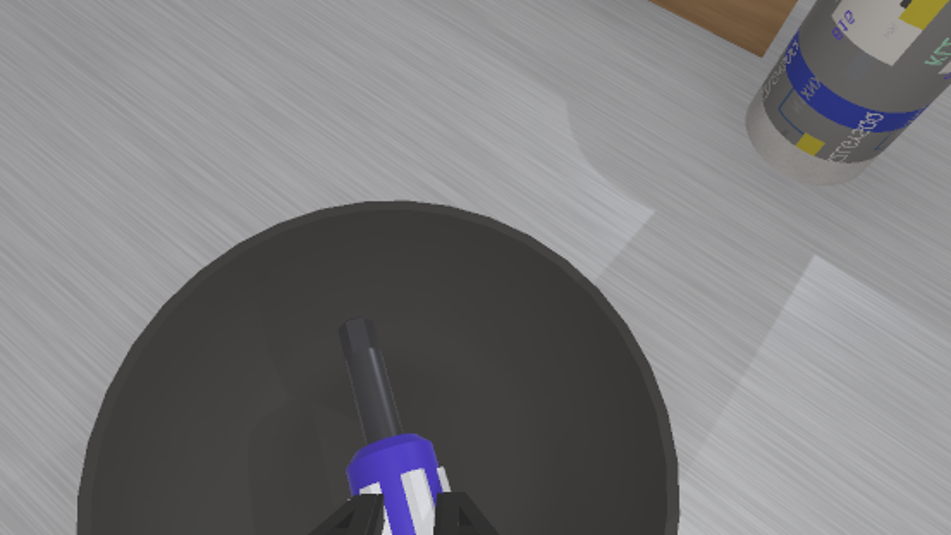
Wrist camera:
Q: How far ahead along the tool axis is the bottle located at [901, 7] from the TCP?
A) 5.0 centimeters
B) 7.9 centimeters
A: B) 7.9 centimeters
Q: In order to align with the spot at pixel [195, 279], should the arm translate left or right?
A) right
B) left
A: B) left
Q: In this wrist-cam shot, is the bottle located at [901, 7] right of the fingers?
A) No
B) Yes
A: B) Yes
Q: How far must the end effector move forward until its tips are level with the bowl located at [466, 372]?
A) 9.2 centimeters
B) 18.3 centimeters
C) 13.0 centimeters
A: A) 9.2 centimeters
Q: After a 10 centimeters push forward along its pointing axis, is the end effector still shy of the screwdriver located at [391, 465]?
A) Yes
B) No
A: B) No
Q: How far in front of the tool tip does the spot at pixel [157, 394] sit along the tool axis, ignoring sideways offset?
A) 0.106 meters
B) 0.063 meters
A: B) 0.063 meters
